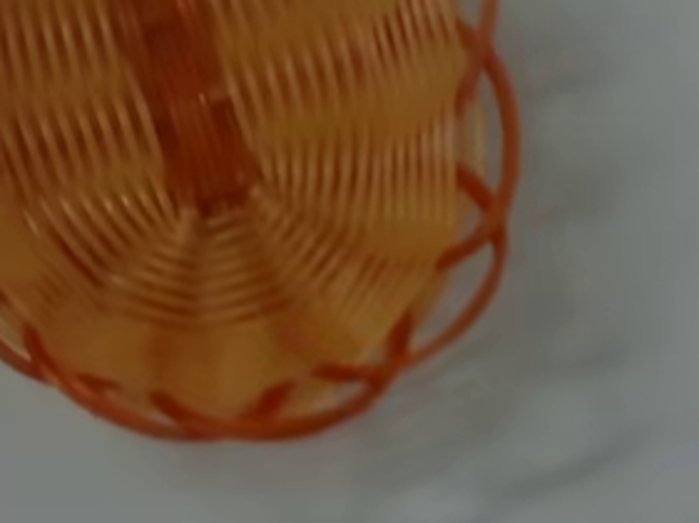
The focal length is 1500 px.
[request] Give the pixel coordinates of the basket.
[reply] (165, 83)
